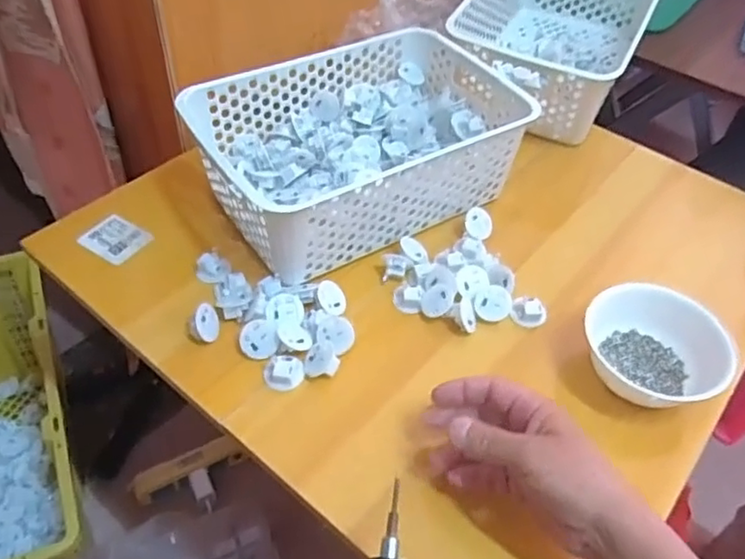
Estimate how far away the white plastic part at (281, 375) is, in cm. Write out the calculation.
Edge pixels: (263, 373), (304, 373)
Physical size ≈ 3.5 cm
Apparent size = 304 - 263 = 41 px
Focal length ≈ 630 px
Distance = focal length * physical size / apparent size = 630 * 3.5 / 41 = 53.8 cm
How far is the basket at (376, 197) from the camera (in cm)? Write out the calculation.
Edge pixels: (235, 226), (532, 96)
Physical size ≈ 33.3 cm
Apparent size = sqrt((532 - 235)^2 + (226 - 96)^2) = 324 px
Distance = focal length * physical size / apparent size = 630 * 33.3 / 324 = 64.8 cm
